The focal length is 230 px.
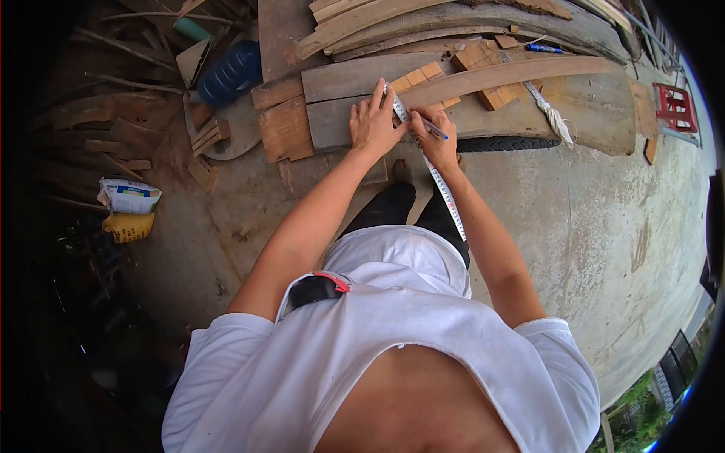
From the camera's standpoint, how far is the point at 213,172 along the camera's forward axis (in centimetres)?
133.8

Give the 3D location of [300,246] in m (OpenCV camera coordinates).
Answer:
(-0.083, 0.022, 0.272)

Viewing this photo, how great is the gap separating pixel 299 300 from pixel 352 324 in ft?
0.19

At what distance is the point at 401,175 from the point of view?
1140 mm

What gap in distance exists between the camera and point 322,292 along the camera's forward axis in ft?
0.65

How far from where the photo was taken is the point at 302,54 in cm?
40.9

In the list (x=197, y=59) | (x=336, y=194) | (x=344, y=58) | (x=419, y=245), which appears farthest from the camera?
(x=197, y=59)

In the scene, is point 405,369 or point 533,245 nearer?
point 405,369

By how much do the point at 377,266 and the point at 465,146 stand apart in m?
0.50

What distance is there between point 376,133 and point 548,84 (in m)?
0.48

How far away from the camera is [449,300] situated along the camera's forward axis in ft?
0.63

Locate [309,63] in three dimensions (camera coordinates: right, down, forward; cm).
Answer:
(-15.6, -42.9, 47.8)

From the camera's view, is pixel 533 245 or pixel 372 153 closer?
pixel 372 153

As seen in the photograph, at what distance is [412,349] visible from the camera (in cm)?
19.4

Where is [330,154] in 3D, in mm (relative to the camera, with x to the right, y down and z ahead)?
(-99, -191, 572)

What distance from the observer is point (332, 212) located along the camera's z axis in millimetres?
313

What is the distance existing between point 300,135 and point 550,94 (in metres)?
0.66

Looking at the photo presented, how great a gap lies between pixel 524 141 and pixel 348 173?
53.8cm

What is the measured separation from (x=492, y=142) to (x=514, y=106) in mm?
156

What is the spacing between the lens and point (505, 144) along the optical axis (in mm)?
549

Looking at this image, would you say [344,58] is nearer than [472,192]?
No

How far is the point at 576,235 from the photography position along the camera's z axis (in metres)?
1.05

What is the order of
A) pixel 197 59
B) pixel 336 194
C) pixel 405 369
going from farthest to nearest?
pixel 197 59 → pixel 336 194 → pixel 405 369
